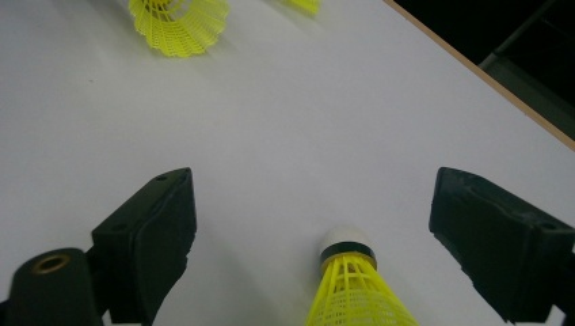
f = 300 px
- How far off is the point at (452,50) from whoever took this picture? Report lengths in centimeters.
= 46.1
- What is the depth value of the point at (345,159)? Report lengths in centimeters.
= 20.6
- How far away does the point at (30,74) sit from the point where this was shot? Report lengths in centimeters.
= 16.1
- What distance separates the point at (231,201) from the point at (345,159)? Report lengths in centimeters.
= 8.9
